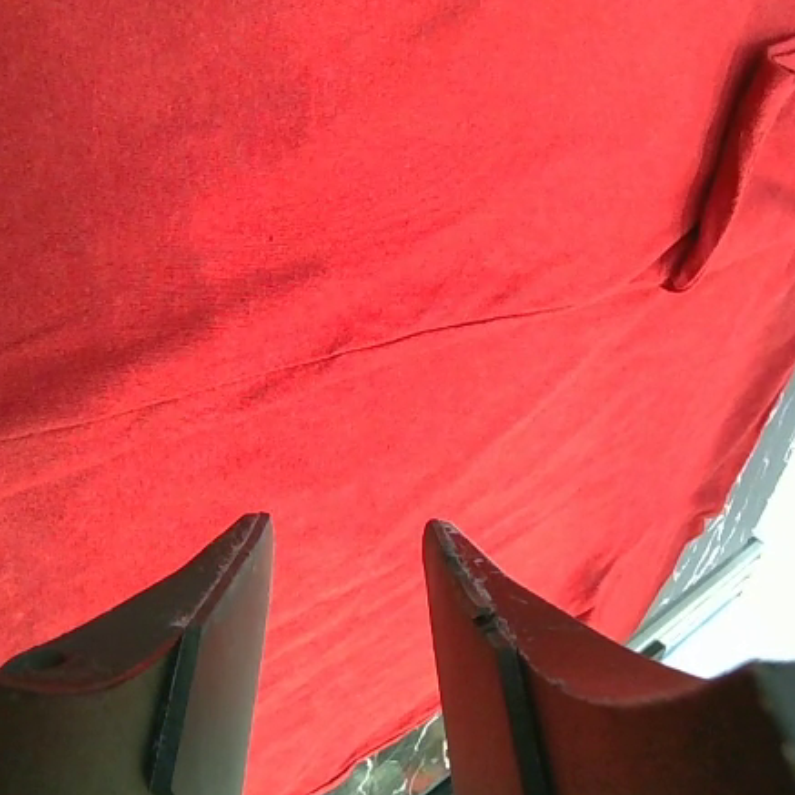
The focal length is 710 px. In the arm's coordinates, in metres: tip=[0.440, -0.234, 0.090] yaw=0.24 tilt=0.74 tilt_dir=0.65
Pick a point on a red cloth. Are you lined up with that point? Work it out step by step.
Red cloth: pixel (140, 270)
Going straight down, the gripper lands at: (190, 400)
Offset right in the image ~ -0.008 m
Offset up in the image ~ 0.039 m
Image right, in the arm's axes = (cos(yaw), sin(yaw)) = (cos(0.24), sin(0.24)) = (0.971, 0.238)
Image up, in the arm's axes = (-sin(yaw), cos(yaw)) = (-0.238, 0.971)
Move = offset right * image right + offset up * image up = -0.008 * (0.971, 0.238) + 0.039 * (-0.238, 0.971) = (-0.017, 0.036) m
Goal = tip + move = (0.440, -0.234) + (-0.017, 0.036) = (0.423, -0.198) m
Length of the move = sqrt((-0.017)**2 + 0.036**2) = 0.040 m
Lined up (within 0.02 m)? 0.040 >= 0.02, so no
